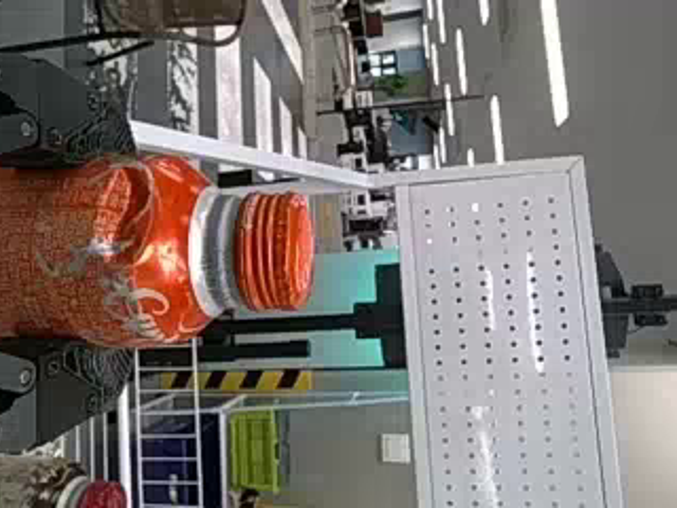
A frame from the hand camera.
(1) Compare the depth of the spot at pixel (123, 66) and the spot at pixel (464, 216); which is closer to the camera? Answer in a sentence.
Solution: The spot at pixel (464, 216) is closer.
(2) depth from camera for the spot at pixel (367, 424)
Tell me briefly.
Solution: 209 centimeters, roughly.
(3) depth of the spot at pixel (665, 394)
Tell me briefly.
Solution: About 194 centimeters from the camera.
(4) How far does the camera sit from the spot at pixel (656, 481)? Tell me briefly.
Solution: 192 centimeters, roughly.
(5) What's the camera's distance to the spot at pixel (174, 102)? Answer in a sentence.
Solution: That's 262 centimeters.
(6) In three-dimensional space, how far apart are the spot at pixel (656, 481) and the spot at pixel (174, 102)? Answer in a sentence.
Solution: It comes to 295 centimeters.
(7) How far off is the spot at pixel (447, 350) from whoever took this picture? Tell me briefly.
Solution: 49 centimeters from the camera.
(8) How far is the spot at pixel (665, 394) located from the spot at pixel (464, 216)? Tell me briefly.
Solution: Straight line: 196 centimeters.
